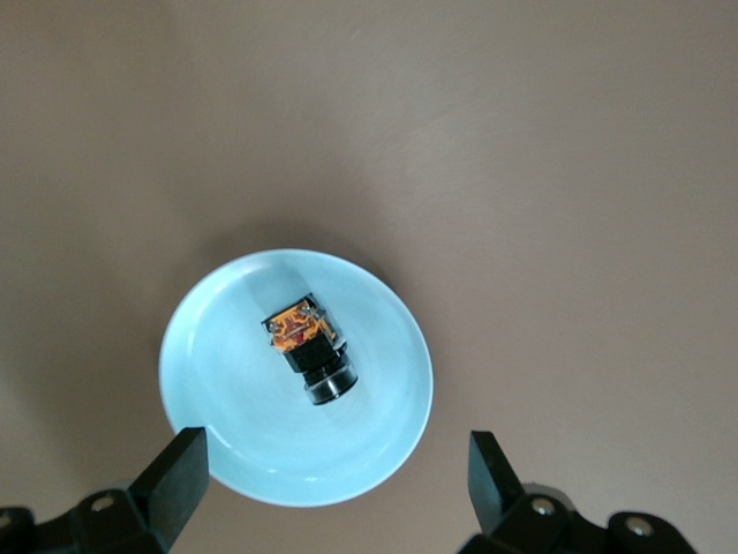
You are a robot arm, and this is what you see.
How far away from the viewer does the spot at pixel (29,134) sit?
28.6 cm
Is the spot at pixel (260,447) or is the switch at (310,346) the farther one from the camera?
the spot at pixel (260,447)
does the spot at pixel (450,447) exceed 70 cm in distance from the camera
no
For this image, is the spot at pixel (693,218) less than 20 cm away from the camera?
no
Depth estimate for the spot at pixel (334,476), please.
31.9 cm
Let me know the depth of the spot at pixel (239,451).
31.9 cm
